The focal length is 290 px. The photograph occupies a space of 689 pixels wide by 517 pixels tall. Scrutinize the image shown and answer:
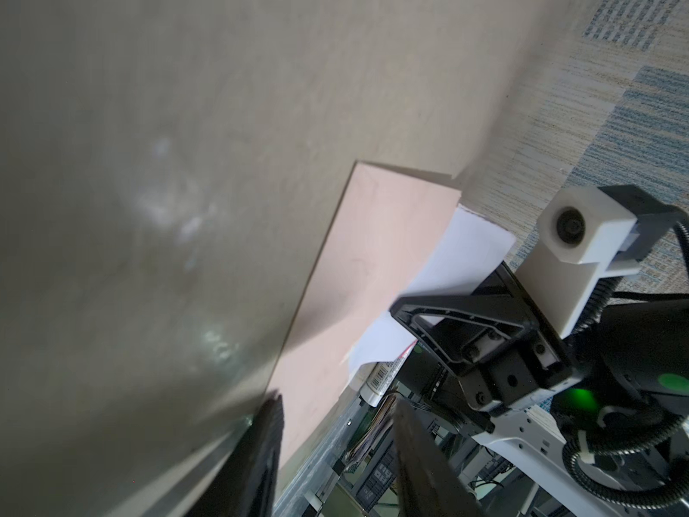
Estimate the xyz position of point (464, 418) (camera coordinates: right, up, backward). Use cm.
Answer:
(15.2, -19.1, -38.1)

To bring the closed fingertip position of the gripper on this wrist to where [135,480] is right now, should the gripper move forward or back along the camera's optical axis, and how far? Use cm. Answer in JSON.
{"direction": "back", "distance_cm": 3.9}

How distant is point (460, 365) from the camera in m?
0.22

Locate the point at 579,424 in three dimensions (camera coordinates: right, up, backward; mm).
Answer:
(194, -128, -250)

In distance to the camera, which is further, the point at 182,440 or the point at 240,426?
the point at 240,426

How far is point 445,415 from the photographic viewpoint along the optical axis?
0.39 meters

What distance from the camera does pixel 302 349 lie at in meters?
0.10

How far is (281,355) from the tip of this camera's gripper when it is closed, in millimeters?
28

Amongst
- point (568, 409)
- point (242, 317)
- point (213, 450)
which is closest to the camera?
point (242, 317)

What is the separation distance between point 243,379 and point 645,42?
0.71 meters

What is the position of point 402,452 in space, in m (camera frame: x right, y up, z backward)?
(0.017, -0.053, -0.087)

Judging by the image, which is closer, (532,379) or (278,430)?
(278,430)

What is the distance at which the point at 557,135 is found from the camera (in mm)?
545

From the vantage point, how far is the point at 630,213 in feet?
0.48

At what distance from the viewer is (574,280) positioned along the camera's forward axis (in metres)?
0.18

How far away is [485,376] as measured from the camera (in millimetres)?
209

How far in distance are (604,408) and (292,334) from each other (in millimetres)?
286

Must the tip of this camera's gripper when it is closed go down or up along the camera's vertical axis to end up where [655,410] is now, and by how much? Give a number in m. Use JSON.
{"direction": "down", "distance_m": 0.055}

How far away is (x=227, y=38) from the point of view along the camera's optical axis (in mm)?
29

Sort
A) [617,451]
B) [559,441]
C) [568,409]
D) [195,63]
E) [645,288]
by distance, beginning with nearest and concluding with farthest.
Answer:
1. [195,63]
2. [617,451]
3. [568,409]
4. [559,441]
5. [645,288]

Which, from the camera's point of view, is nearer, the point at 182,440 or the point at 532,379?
the point at 182,440

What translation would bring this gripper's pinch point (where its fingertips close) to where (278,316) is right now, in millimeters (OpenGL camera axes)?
(-12, 35, 25)

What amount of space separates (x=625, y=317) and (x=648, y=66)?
49.6 centimetres

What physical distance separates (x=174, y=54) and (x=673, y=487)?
39.8cm

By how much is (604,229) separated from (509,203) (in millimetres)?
521

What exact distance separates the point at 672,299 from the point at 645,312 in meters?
0.02

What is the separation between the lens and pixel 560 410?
26.1 cm
